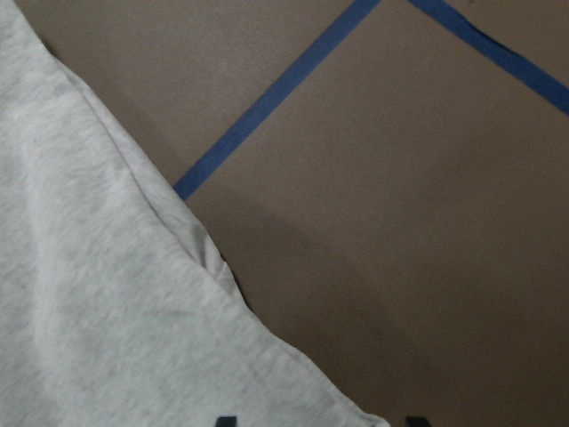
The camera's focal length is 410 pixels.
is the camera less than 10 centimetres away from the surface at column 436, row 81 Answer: no
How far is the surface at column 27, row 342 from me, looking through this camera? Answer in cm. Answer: 19.9
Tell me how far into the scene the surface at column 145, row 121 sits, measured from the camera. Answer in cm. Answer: 21.2
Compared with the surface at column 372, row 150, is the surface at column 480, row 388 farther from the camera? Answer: no
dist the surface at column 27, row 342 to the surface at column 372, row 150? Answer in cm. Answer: 18.9
